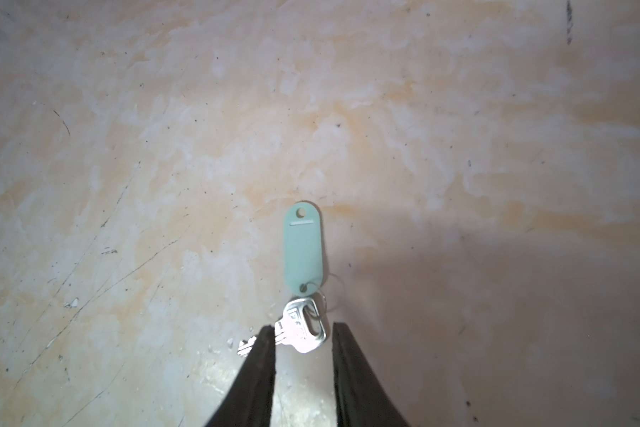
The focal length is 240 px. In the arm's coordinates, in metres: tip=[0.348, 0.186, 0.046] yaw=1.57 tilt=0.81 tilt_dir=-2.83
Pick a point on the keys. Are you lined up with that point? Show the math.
Keys: at (303, 255)
Where the gripper would land if lowered vertically: (318, 331)
Offset right in the image ≈ -0.007 m
Offset up in the image ≈ 0.037 m
Image right, in the arm's axes = (cos(yaw), sin(yaw)) = (cos(1.57), sin(1.57)) = (0.001, 1.000)
Image up, in the arm's axes = (-sin(yaw), cos(yaw)) = (-1.000, 0.001)
Move = offset right * image right + offset up * image up = -0.007 * (0.001, 1.000) + 0.037 * (-1.000, 0.001) = (-0.037, -0.007) m
New position = tip + move = (0.348, 0.186) + (-0.037, -0.007) = (0.311, 0.179) m
Length of the move = sqrt((-0.037)^2 + (-0.007)^2) = 0.038 m
Lined up (within 0.02 m)? 0.038 >= 0.02, so no
